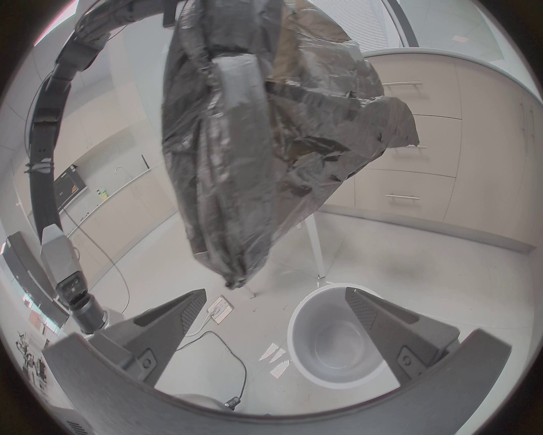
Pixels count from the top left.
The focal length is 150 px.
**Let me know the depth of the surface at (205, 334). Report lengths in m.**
0.520m.

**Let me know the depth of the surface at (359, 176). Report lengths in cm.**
60.2cm.

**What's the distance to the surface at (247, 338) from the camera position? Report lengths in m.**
0.473m.

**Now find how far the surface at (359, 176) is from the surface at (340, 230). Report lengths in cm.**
31.8cm.

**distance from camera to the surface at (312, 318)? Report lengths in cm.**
34.8cm.

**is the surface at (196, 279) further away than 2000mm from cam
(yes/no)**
No.

